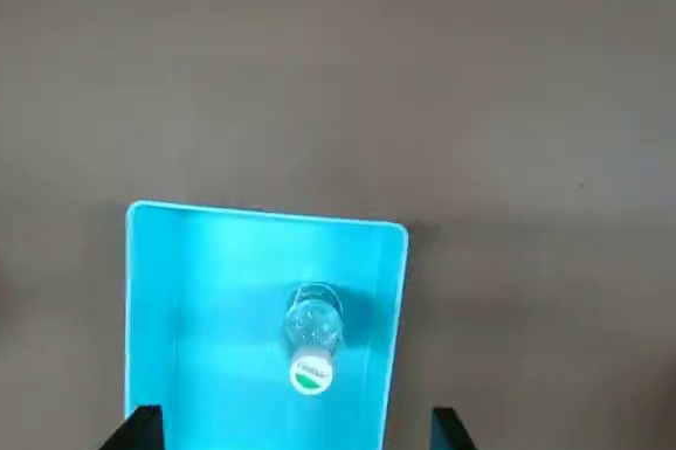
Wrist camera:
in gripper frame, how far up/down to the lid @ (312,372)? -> down 4.5 centimetres
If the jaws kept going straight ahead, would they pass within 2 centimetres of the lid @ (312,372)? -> nope
